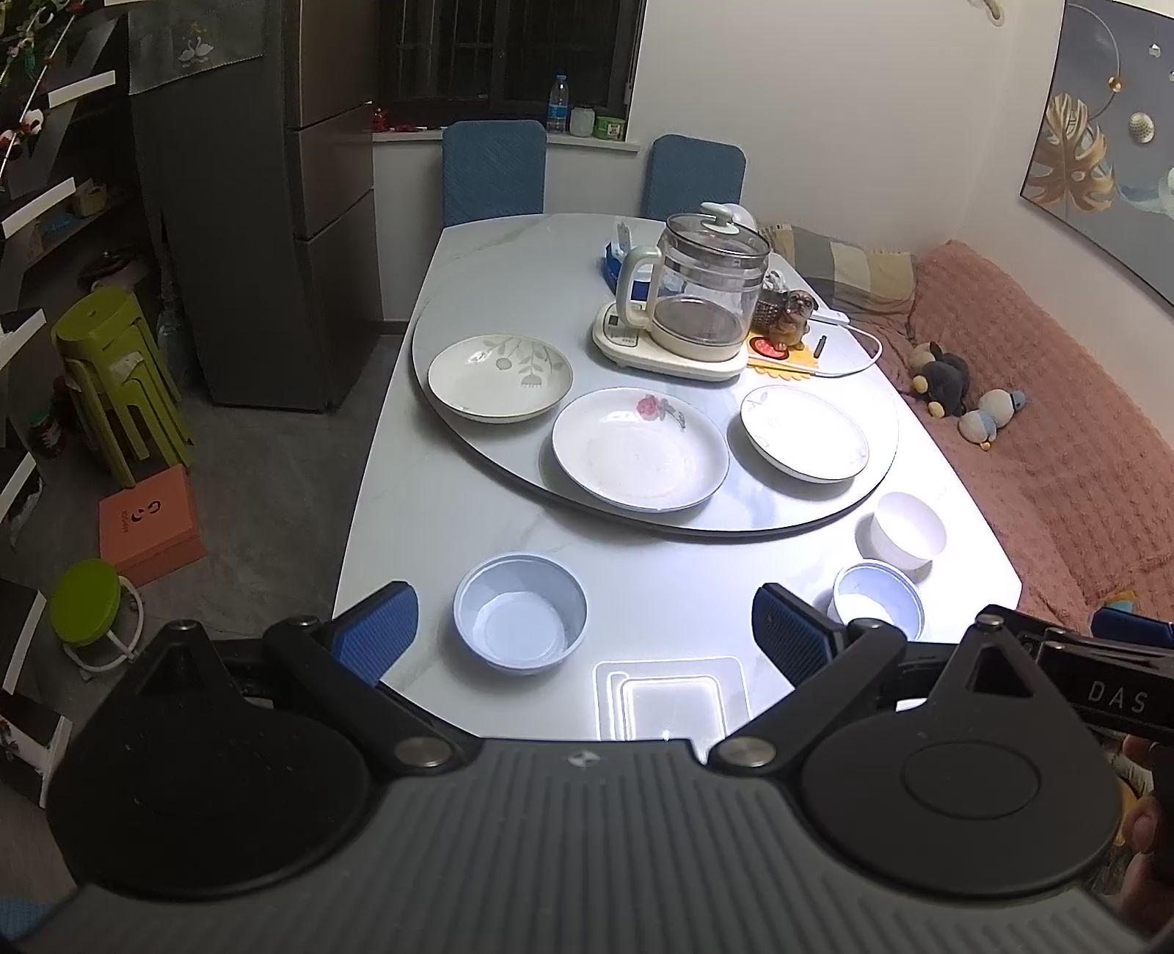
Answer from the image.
Question: Which object, the round turntable at pixel column 514, row 265 or the white bowl at pixel column 908, row 530, has more distance to the camera?
A: the white bowl
B: the round turntable
Answer: B

Question: How wide is the rose plate at pixel column 639, row 448, so I know how far to open the claw?
A: 5.9 centimeters
B: 20.7 centimeters
C: 11.0 centimeters
D: 38.7 centimeters
Answer: B

Question: Judging from the image, how far is the blue bowl at pixel column 519, row 622 from the round turntable at pixel column 514, row 265?
A: 33.7 centimeters
B: 52.0 centimeters
C: 80.3 centimeters
D: 123.8 centimeters
Answer: C

Question: Distance from camera: which is greater, the cream leaf-pattern plate at pixel column 500, row 376 or the rose plate at pixel column 639, row 448?
A: the cream leaf-pattern plate
B: the rose plate
Answer: A

Question: Which object lies further away from the lens, the blue bowl at pixel column 519, row 622 or the white plate at pixel column 804, row 431?
A: the white plate
B: the blue bowl
Answer: A

